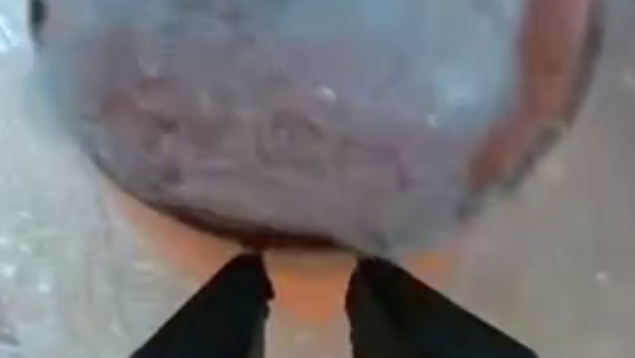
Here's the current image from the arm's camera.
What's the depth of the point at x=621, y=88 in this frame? approximately 222 mm
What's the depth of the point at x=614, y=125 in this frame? approximately 220 mm
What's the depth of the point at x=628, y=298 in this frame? approximately 209 mm
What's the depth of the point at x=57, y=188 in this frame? approximately 210 mm
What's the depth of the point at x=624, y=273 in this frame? approximately 211 mm
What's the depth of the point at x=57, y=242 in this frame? approximately 206 mm
